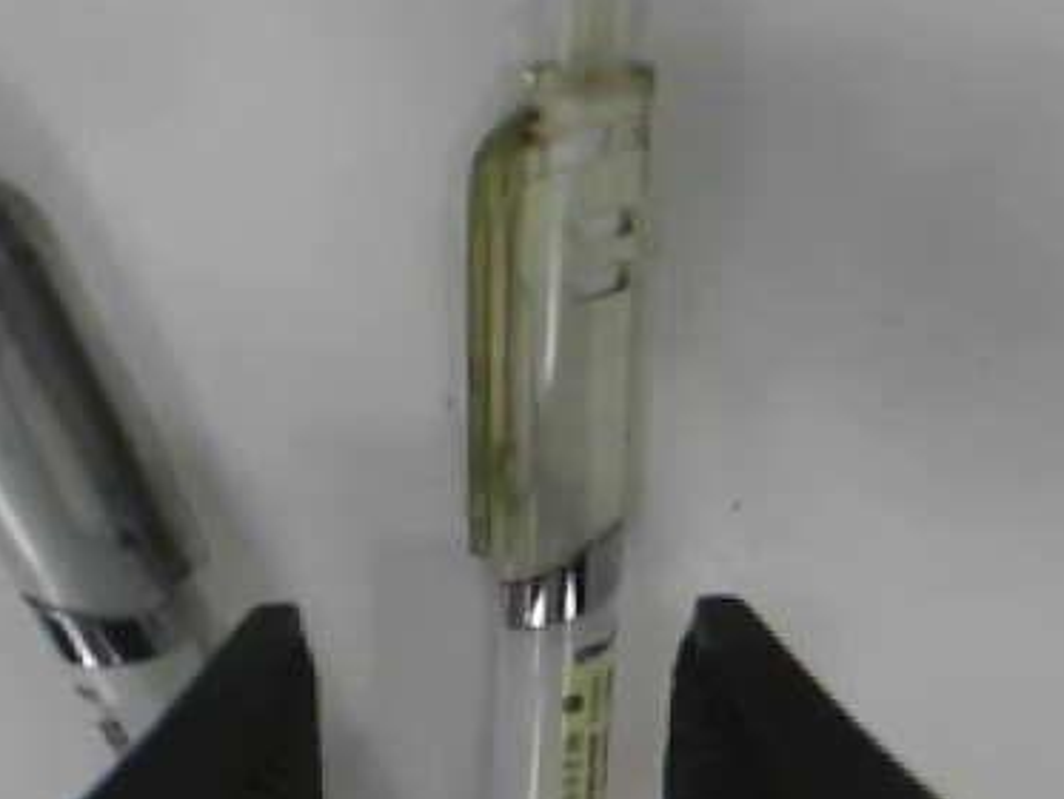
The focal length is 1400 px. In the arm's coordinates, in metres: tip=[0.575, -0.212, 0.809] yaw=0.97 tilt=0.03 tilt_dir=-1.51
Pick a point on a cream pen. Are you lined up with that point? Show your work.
Cream pen: at (551, 577)
Spot straight below the gripper: (486, 560)
Gap right in the image ≈ 0.006 m
Gap up in the image ≈ -0.001 m
Image right, in the arm's axes = (cos(yaw), sin(yaw)) = (cos(0.97), sin(0.97)) = (0.565, 0.825)
Image up, in the arm's axes = (-sin(yaw), cos(yaw)) = (-0.825, 0.565)
Move = gap right × image right + gap up × image up = 0.006 × (0.565, 0.825) + (-0.001) × (-0.825, 0.565) = (0.004, 0.004) m
Goal = tip + move = (0.575, -0.212) + (0.004, 0.004) = (0.579, -0.208) m
Distance to move = √(0.004² + 0.004²) = 0.006 m
Lined up (within 0.02 m)? 0.006 < 0.02, so yes
